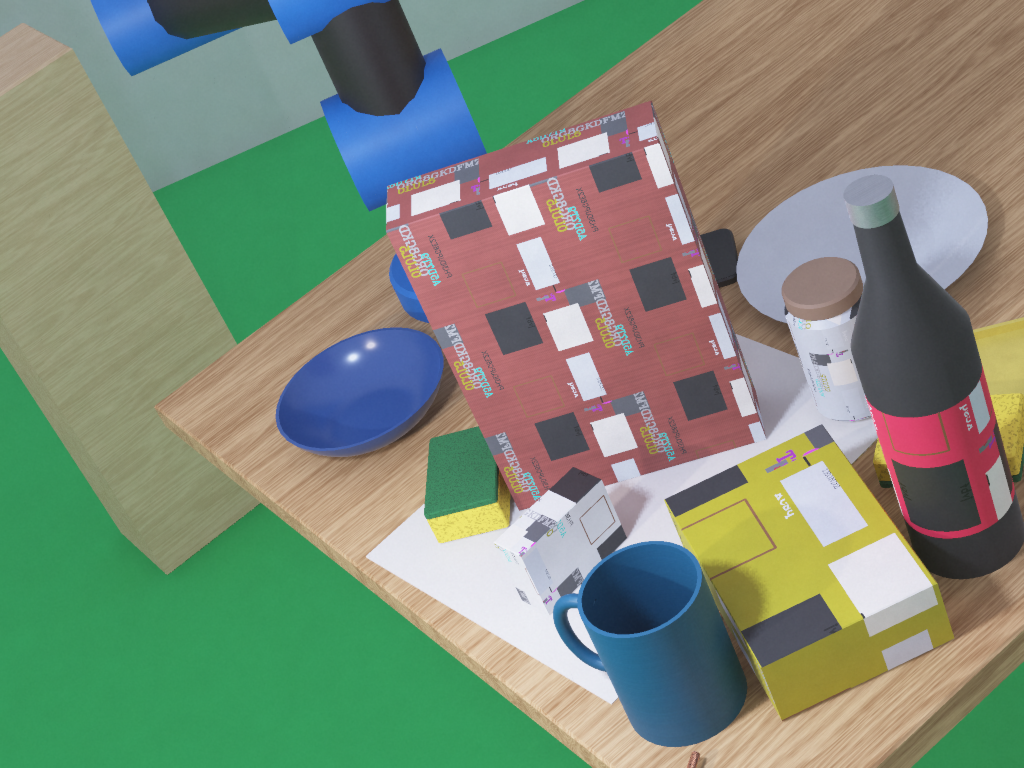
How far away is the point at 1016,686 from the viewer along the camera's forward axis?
241.6cm

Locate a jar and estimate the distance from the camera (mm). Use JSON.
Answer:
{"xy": [827, 333], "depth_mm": 1447}

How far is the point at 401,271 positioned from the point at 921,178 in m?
0.461

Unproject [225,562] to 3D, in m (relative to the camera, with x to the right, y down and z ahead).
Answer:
(-0.440, 0.274, 3.107)

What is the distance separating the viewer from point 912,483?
1.311 m

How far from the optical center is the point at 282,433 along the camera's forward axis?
1680mm

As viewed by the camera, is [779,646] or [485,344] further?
[485,344]

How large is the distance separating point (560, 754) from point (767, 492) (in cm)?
125.2

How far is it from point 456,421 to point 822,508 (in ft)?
1.314

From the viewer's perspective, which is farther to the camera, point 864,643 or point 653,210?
point 653,210

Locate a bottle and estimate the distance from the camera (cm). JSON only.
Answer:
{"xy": [929, 400], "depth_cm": 125.6}

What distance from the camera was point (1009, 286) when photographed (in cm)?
156.4

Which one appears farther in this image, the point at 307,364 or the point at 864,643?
the point at 307,364

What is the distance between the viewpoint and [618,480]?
1.544 meters

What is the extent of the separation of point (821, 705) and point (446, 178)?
1.454ft

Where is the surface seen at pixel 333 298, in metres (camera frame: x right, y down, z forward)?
(-0.166, -0.079, 1.877)

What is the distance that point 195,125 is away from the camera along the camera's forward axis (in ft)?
13.191

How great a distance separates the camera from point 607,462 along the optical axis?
1.533 m

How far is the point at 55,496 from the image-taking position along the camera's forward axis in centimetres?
339.5
